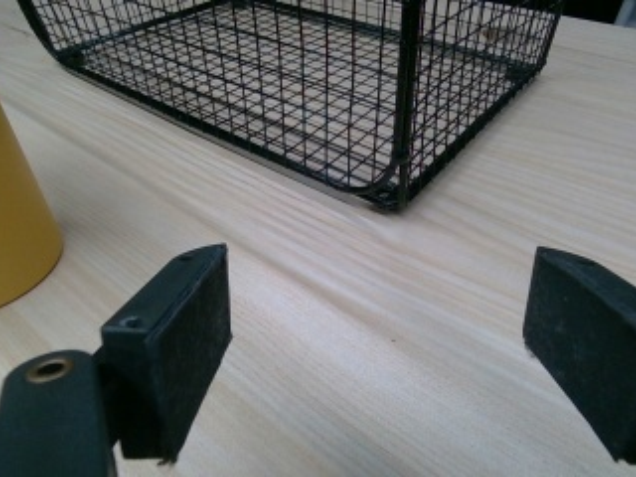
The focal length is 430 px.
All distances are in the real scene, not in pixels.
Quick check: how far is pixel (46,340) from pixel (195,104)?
~0.181 meters

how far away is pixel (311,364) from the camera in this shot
~0.154 meters

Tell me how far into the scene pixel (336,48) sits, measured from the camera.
~0.352 meters

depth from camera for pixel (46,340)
~0.165 meters

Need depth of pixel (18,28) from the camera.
~0.415 meters

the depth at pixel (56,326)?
~0.170 meters

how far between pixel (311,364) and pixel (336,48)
~0.282 meters

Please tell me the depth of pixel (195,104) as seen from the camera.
~0.291 meters

